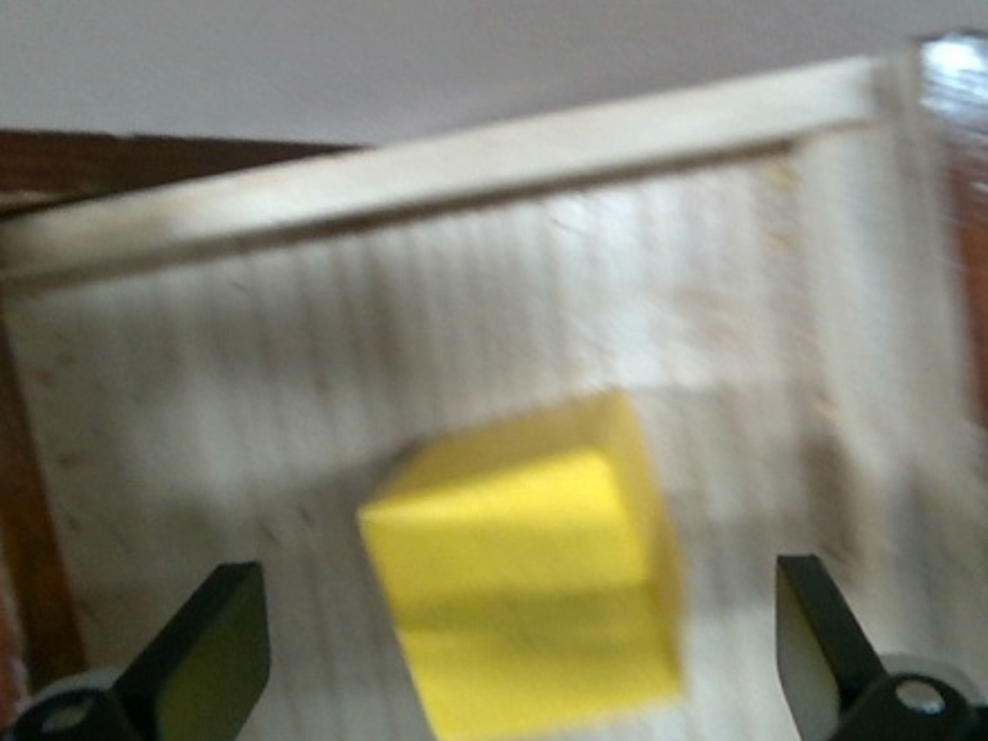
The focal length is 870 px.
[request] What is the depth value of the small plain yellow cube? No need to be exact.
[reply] 0.15m.
